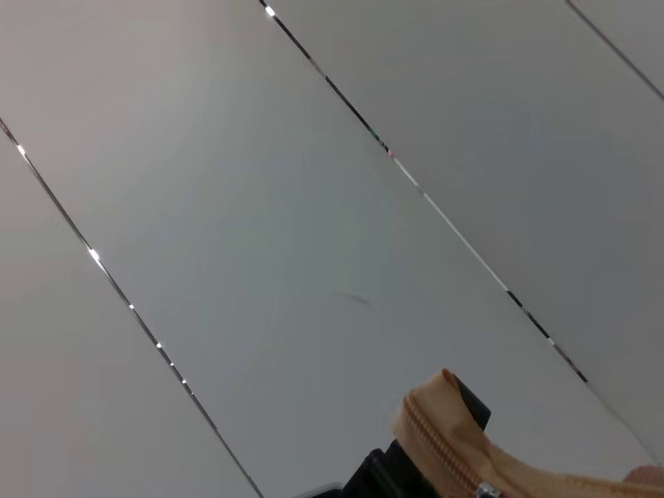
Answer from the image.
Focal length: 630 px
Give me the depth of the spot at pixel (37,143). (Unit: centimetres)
85 cm
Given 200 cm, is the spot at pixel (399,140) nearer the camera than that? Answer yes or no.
yes
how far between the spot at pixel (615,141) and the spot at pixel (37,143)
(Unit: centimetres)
76 cm
